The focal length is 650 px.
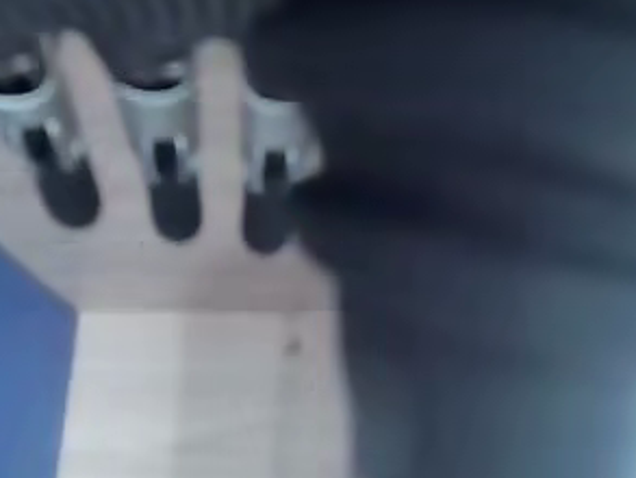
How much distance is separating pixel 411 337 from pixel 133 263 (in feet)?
1.30

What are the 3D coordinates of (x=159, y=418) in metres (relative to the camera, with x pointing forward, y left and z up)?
(0.487, 0.123, -0.137)

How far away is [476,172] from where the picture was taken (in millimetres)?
55

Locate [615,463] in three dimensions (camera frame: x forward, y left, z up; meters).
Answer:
(0.058, -0.026, -0.020)

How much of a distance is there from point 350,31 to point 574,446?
39mm

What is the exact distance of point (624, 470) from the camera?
0.06 metres

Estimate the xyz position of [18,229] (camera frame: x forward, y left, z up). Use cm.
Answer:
(39.5, 18.3, 0.7)

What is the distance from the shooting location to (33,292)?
1.517 feet

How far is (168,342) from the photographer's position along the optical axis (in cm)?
51.0

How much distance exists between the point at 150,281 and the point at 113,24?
0.41 metres

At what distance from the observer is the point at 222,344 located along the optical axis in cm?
50.7

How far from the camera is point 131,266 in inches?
17.25

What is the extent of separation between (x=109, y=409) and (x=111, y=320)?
0.07 meters

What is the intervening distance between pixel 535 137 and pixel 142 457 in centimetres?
48.1

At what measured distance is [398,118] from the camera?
5.6 centimetres

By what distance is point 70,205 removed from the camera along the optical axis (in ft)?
0.52

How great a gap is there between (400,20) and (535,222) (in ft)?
0.06

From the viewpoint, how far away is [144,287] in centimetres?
47.2
